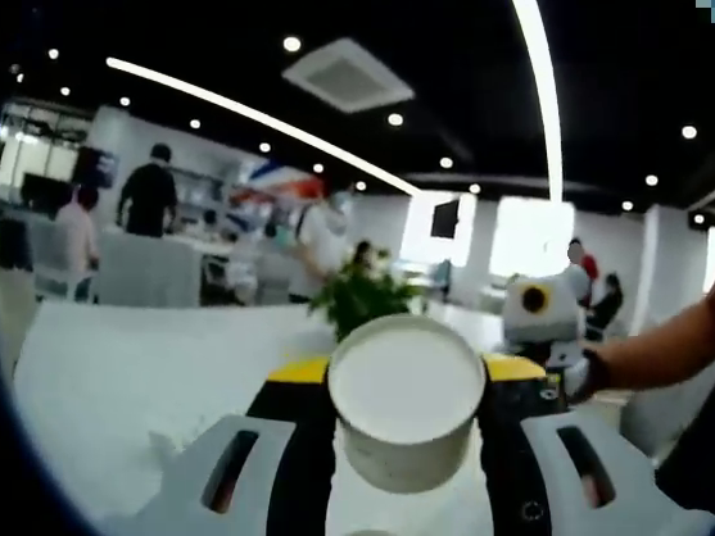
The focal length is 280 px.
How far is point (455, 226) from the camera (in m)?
2.074
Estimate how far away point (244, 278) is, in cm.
249.6
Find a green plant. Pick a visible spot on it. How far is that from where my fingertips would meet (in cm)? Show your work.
Where the fingertips would meet: pixel (392, 346), depth ≈ 12.4 cm
Green plant: pixel (358, 296), depth ≈ 74.7 cm
Forward = object depth - fingertip depth = 74.7 - 12.4 = 62.3 cm
Right of the fingertips ≈ -10.7 cm
Down from the fingertips ≈ 10.6 cm
Total distance = sqrt(forward^2 + right^2 + down^2) = sqrt(62.3^2 + (-10.7)^2 + 10.6^2) = 64.1 cm
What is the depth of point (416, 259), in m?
6.451
